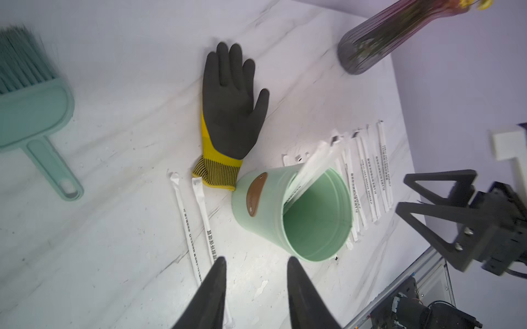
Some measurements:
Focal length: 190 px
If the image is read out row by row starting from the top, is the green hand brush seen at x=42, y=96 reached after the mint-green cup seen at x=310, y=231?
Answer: no
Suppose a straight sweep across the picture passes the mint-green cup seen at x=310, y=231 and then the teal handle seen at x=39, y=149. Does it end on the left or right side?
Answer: left
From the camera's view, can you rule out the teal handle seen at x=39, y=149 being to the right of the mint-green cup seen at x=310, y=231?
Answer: yes
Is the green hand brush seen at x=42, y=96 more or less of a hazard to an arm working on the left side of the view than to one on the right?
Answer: more
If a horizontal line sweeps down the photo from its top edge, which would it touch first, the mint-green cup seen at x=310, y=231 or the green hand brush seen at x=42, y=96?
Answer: the green hand brush
